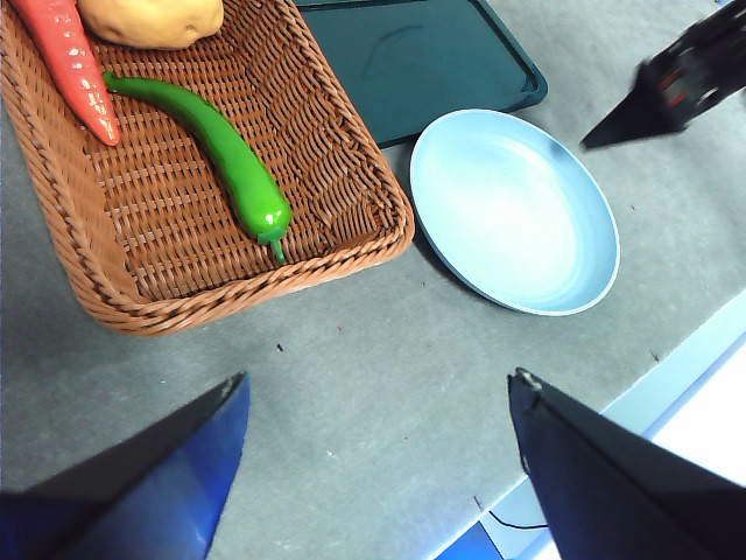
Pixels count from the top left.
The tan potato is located 0.334 m from the end effector's fingertips.
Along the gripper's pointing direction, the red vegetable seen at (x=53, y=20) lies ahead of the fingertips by 0.236 m.
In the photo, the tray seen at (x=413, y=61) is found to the right of the gripper.
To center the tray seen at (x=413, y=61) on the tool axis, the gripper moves 0.030 m right and 0.090 m up.
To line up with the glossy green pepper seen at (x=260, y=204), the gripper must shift left.
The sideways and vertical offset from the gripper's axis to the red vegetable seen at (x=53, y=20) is 0.197 m left and 0.107 m up.
